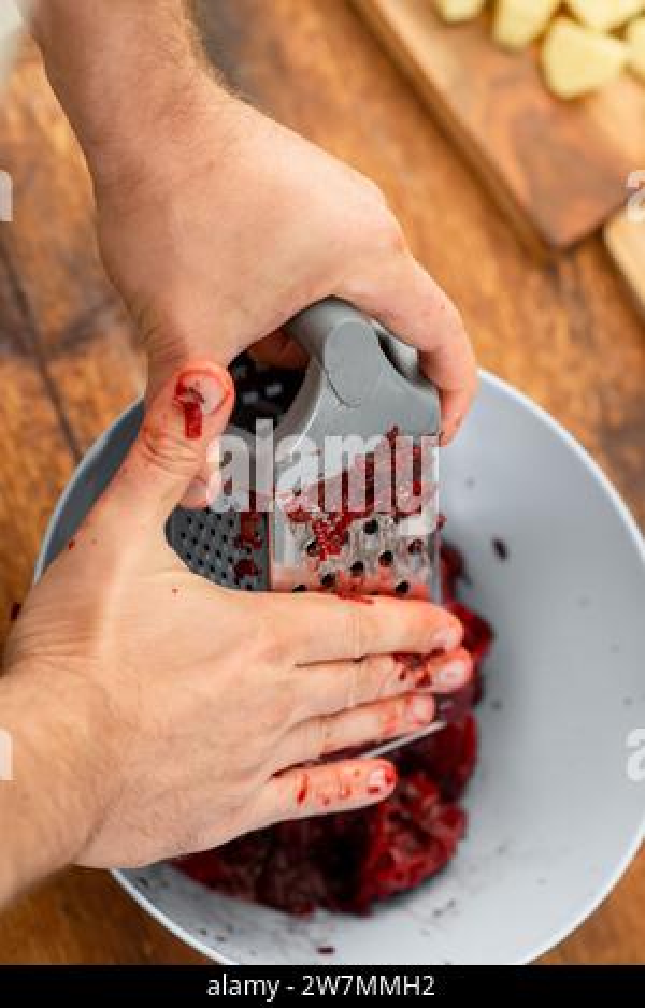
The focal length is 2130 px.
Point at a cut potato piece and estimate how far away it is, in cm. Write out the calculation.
Location: (579, 59)
Opposite edges: (542, 56), (626, 61)
Size in the image = √((626 - 542)² + (61 - 56)²) = 84 px
Physical size ≈ 3.5 cm
Distance from the camera = focal length · physical size / size in the image = 2130 · 3.5 / 84 = 88.8 cm
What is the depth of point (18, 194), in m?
0.881
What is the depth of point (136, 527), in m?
0.685
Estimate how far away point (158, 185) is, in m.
0.708
